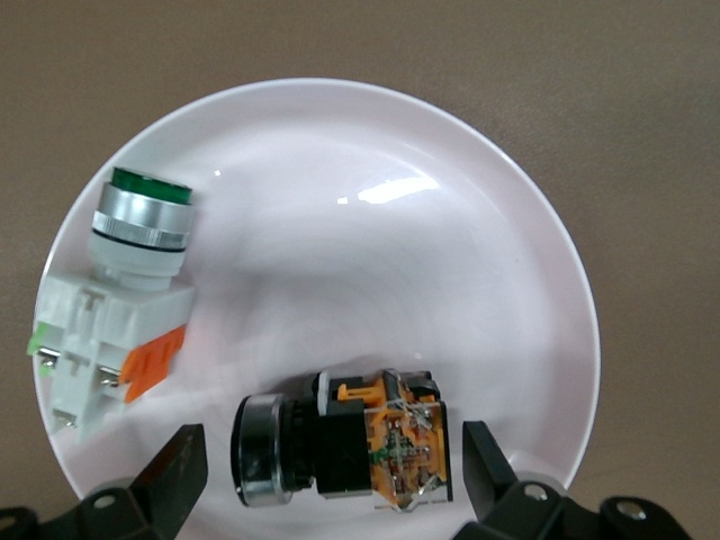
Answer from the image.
so is the pink plate at [529, 214] left of the tool tip or what Nope.
from the fingertips, is the orange switch at [349, 444] under 6 centimetres away Yep.
Camera-to-pink plate at [529, 214] range? No need to be exact. Spell it out. Fourteen centimetres.
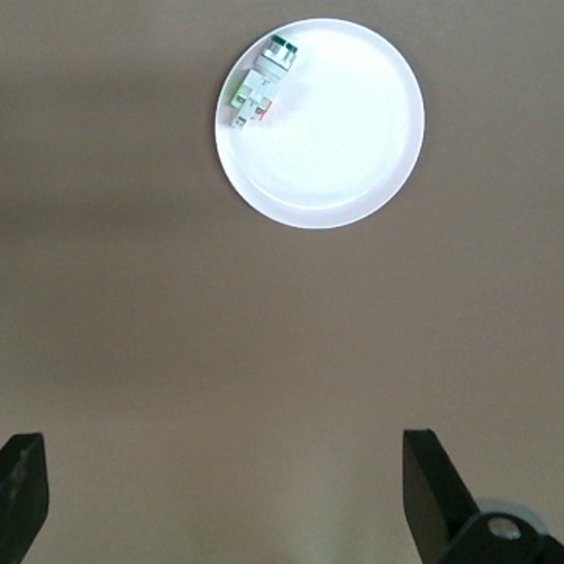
so is the plate at [347, 150] left of the tool tip or what Nope.
Camera-to-plate at [347, 150] range? No need to be exact. Spell it out. Fifty-five centimetres.
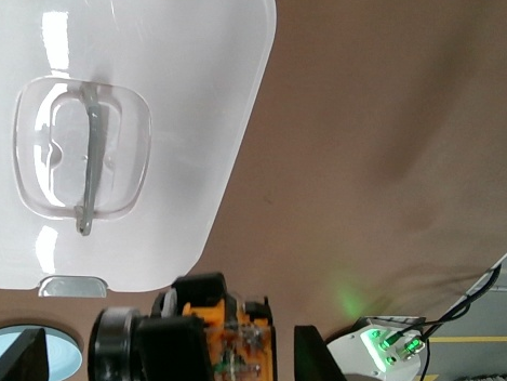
so is the switch at [217, 354] left of the tool tip or what Nope.
Camera-to-switch at [217, 354] range? No need to be exact. Spell it out. Twenty centimetres.
